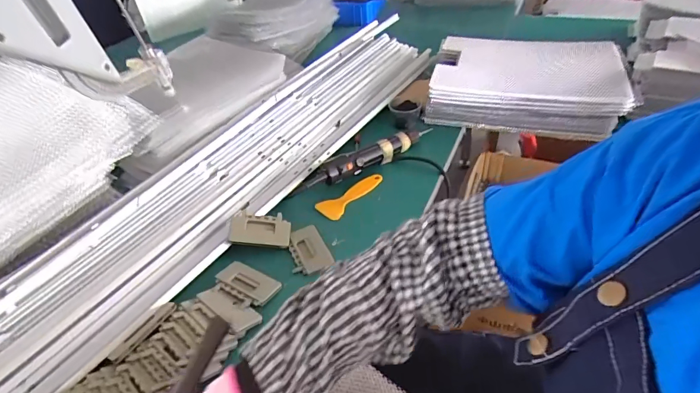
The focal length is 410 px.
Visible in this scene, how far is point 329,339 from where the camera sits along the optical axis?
0.343 meters

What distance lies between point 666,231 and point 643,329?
0.179 feet

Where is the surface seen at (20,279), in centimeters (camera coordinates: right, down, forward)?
(-38.9, 9.9, 48.0)

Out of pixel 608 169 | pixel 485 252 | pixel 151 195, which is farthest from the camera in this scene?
pixel 151 195

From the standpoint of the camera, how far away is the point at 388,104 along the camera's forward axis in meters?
0.803

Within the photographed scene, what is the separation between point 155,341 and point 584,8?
1.068m

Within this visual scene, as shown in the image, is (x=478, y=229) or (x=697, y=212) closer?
(x=697, y=212)

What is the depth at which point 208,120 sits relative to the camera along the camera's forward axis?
0.703 metres

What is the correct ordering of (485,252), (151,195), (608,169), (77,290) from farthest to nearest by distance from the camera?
1. (151,195)
2. (77,290)
3. (485,252)
4. (608,169)

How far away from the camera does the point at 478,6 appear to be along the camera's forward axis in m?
1.009

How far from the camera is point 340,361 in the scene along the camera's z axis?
0.353 metres

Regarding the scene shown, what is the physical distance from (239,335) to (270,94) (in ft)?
1.587

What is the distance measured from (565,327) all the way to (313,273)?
1.149 feet

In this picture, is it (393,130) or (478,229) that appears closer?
(478,229)

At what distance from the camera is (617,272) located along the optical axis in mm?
244

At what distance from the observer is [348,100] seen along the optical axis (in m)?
0.813

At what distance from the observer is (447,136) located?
77.6 cm

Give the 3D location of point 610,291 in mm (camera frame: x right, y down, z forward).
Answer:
(154, 56, 240)

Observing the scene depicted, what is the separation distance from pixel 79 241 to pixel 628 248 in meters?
0.582

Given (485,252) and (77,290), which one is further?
(77,290)

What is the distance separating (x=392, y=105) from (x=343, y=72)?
0.129 meters

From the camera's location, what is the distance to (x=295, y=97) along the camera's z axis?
78.1 cm

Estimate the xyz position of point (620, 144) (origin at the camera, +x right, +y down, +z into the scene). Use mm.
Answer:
(171, -33, 258)
